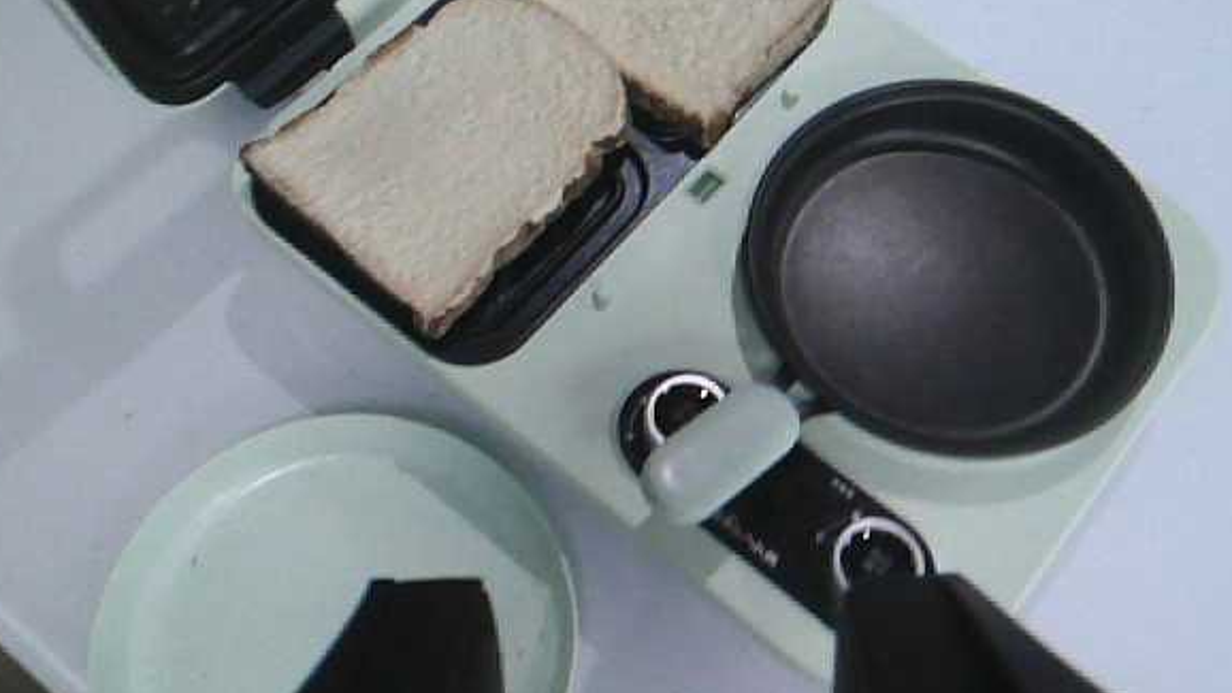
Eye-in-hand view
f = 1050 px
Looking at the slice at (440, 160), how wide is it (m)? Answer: 0.132 m
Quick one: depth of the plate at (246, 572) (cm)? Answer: 42.7 cm
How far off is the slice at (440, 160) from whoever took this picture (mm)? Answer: 417 mm
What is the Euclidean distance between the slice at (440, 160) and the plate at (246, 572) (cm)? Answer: 18.3 cm
